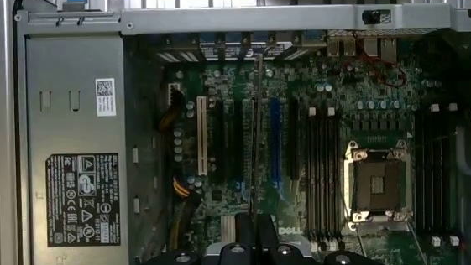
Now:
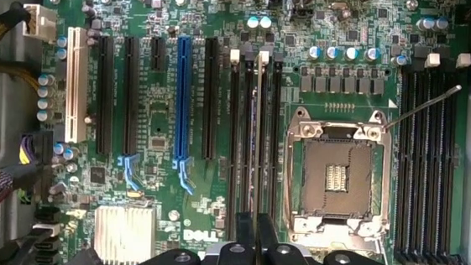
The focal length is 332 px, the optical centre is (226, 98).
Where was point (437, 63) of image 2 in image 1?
[438, 110]
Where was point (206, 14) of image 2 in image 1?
[287, 82]
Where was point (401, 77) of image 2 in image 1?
[414, 117]
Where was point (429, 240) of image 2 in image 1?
[437, 220]
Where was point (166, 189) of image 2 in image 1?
[265, 201]
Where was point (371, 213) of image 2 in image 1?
[400, 206]
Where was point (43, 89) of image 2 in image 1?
[178, 139]
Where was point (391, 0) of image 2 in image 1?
[405, 68]
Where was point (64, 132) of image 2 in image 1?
[197, 169]
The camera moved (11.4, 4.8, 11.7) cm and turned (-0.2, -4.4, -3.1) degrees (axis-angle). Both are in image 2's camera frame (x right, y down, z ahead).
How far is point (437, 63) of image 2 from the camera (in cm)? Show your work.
In image 1: (438, 110)
Lens distortion: small
Corrected for the turn = (438, 110) rotated by (0.2, 4.4, 3.1) degrees = (475, 122)
Shift in y = 122 - 63 = 59 px
Pixels from centre = 122 - 98 = 24 px
Depth = (focal length × move down - pixels from centre × move ahead) / shift = (332 × 4.8 - 24 × 11.7) / 59 = (1593.6 - 280.8) / 59 = 1312.8 / 59 = 22.3 cm
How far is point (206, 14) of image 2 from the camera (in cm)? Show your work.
In image 1: (287, 82)
Lens distortion: small
Corrected for the turn = (287, 82) rotated by (0.2, 4.4, 3.1) degrees = (315, 85)
Shift in x = 315 - 206 = 109 px
Pixels from centre = 315 - 226 = 89 px
Depth = (focal length × move right - pixels from centre × move ahead) / shift = (332 × 11.4 - 89 × 11.7) / 109 = (3784.8 - 1041.3) / 109 = 2743.5 / 109 = 25.2 cm
